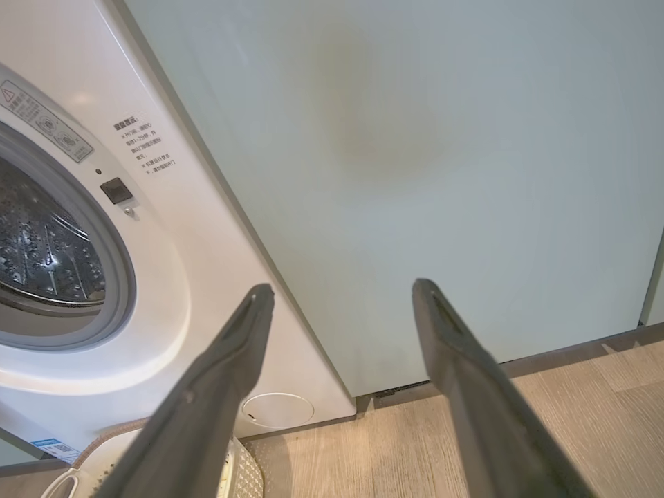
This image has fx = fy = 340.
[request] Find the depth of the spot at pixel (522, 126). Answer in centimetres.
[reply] 28.1 cm
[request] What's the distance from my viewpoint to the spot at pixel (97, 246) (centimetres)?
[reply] 36.0 cm
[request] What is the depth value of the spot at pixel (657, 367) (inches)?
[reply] 18.6 in
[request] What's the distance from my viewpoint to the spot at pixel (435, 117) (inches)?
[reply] 10.8 in
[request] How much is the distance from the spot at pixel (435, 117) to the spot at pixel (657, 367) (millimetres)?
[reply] 538 mm
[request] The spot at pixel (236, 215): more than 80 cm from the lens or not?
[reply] no
